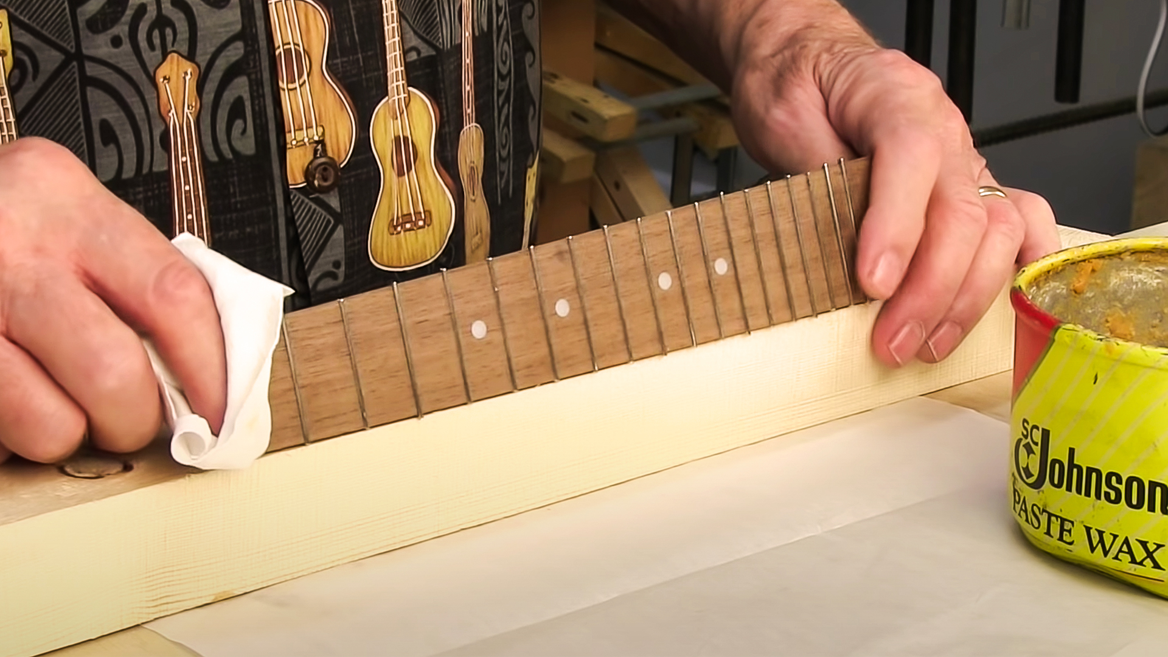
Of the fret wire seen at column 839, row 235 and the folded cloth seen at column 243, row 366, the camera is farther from the fret wire.
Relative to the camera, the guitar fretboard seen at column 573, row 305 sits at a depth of 69.7 centimetres.
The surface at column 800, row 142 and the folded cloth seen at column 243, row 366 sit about 34.8 centimetres from each other.
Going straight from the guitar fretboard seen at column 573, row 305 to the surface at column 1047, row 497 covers 17.8 centimetres.
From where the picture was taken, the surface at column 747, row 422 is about 74.3 centimetres away.
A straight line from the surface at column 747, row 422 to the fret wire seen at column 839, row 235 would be 8.6 centimetres long.
